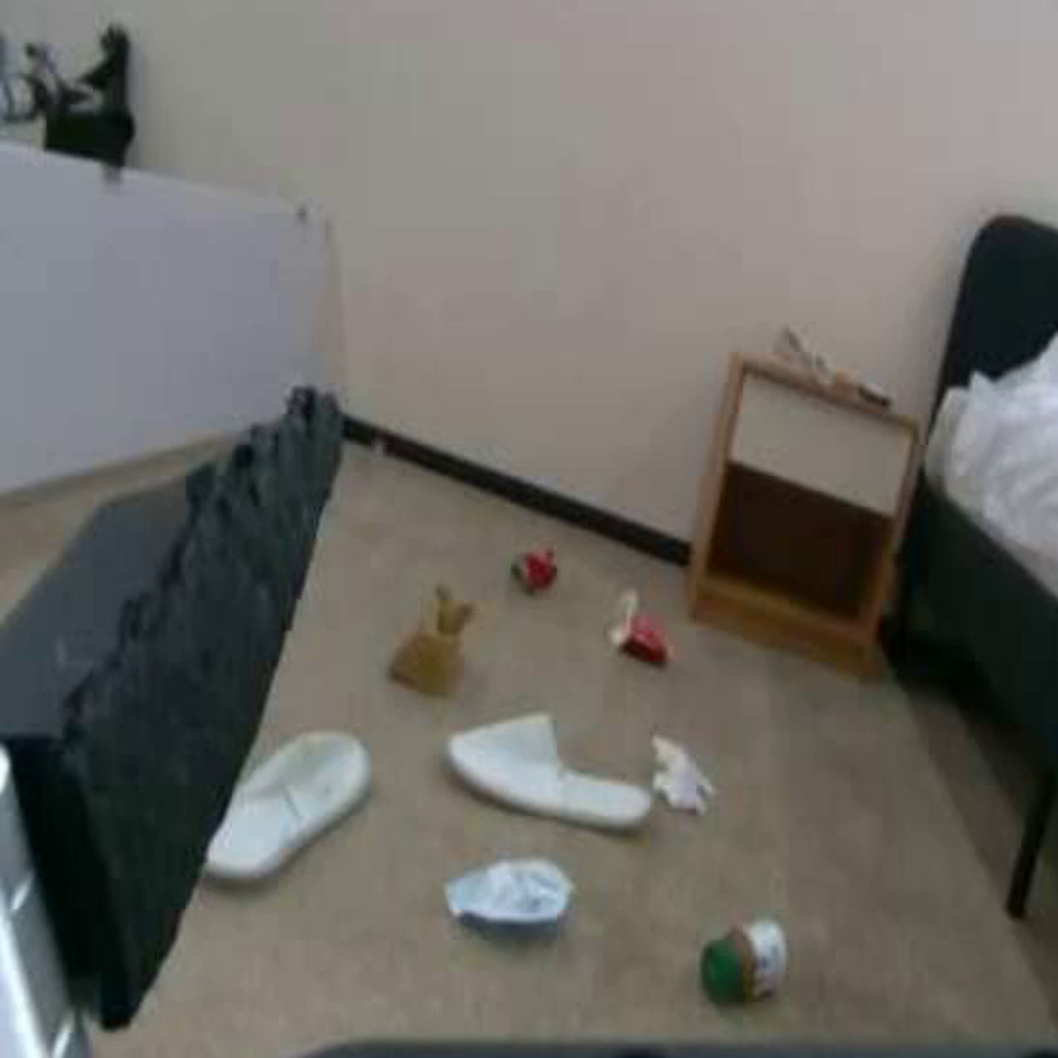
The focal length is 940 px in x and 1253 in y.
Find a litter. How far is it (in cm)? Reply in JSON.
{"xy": [505, 896], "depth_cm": 97.4}
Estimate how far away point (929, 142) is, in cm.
227.2
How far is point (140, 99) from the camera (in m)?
2.429
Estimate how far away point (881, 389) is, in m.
2.333
